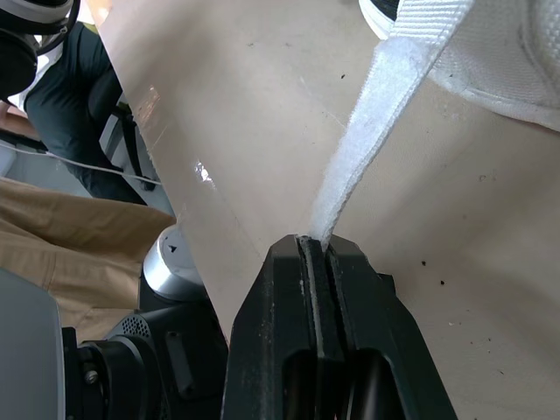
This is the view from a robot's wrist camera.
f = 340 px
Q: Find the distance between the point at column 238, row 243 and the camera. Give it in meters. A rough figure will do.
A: Somewhere near 0.15 meters.
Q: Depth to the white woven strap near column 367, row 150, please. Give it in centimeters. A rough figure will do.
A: Its depth is about 9 centimeters.
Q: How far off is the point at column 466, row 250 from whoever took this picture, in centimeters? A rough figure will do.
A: Somewhere near 10 centimeters.
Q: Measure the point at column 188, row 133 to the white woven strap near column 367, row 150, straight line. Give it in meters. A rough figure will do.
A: Roughly 0.14 meters in a straight line.
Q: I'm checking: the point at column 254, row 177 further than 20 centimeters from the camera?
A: no
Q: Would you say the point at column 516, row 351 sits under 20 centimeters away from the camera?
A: yes
